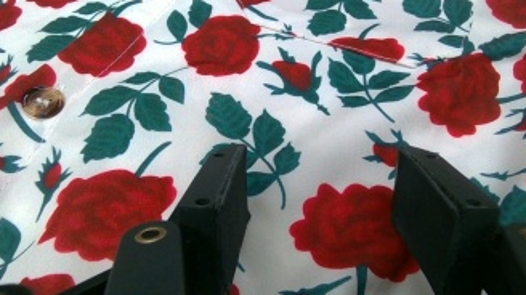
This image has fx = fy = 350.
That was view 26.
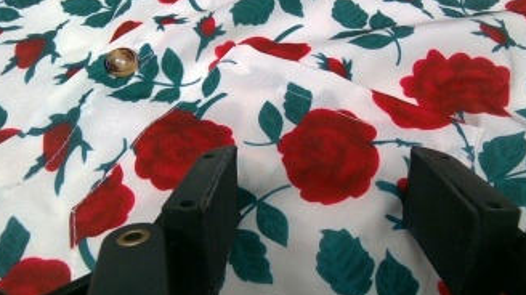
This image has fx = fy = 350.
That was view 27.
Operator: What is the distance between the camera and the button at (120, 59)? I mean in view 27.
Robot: About 137 millimetres.
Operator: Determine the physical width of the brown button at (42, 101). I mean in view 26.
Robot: About 18 millimetres.
